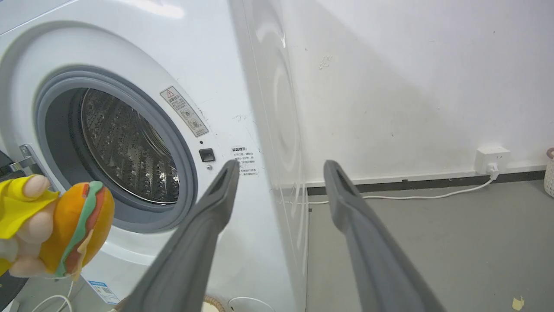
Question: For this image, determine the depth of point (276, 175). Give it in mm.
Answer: 354 millimeters

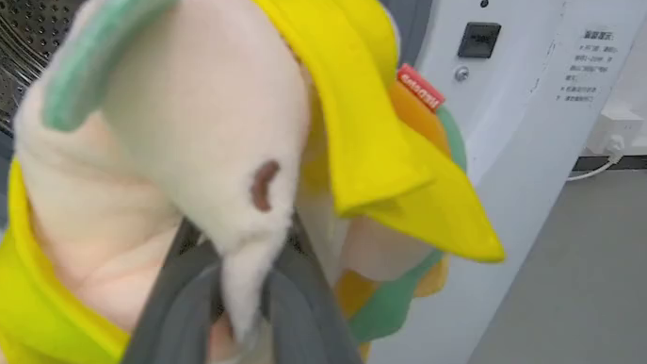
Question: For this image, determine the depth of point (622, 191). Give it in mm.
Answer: 1138 millimeters

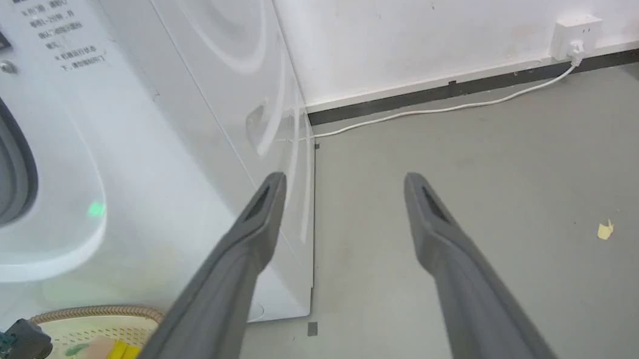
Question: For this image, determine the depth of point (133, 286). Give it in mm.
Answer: 388 millimeters

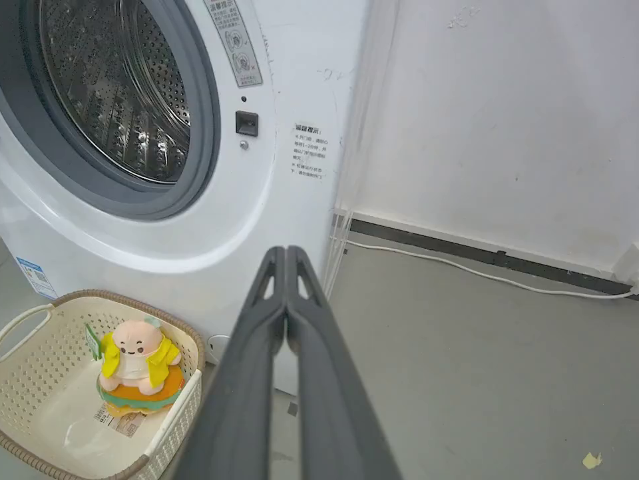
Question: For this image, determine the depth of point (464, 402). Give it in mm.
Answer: 636 millimeters

